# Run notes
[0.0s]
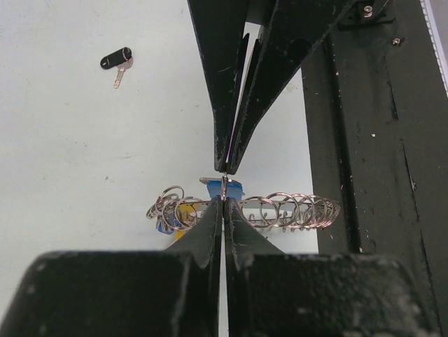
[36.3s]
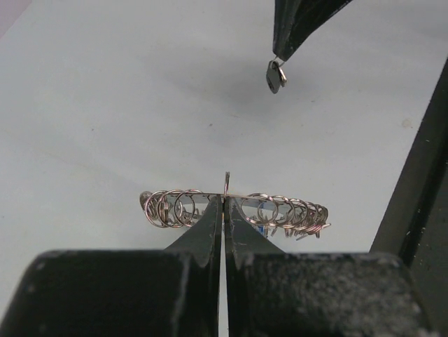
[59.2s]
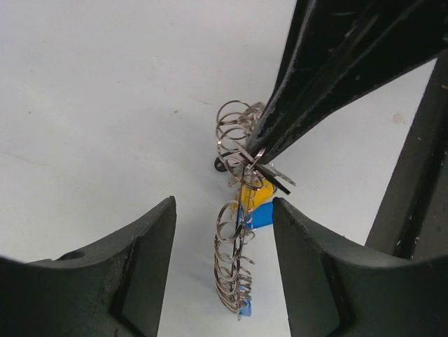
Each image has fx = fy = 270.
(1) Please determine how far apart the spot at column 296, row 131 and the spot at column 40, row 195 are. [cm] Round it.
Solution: I'd say 29cm.
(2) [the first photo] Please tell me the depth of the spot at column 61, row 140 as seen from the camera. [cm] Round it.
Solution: Estimated at 36cm.
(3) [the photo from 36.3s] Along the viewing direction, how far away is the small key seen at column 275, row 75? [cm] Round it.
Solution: Close to 25cm.
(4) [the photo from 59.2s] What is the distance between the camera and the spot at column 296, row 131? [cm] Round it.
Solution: The depth is 10cm.
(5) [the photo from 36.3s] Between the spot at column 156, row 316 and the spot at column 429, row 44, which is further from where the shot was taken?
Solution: The spot at column 429, row 44 is the farther one.
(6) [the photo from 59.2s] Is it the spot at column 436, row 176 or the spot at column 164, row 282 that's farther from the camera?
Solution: The spot at column 436, row 176, I'd say.
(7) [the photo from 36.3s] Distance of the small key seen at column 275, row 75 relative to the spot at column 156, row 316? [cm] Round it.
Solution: Somewhere around 25cm.
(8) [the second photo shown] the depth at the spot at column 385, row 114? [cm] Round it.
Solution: That's 36cm.
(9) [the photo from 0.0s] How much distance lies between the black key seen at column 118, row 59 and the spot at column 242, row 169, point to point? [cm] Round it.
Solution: Looks like 24cm.
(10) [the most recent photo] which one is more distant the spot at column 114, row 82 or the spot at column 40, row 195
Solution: The spot at column 114, row 82 is the farther one.
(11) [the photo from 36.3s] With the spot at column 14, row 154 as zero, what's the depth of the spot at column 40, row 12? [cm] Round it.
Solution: Roughly 9cm.
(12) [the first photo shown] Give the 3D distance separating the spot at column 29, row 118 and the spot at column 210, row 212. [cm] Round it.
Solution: Approximately 39cm.
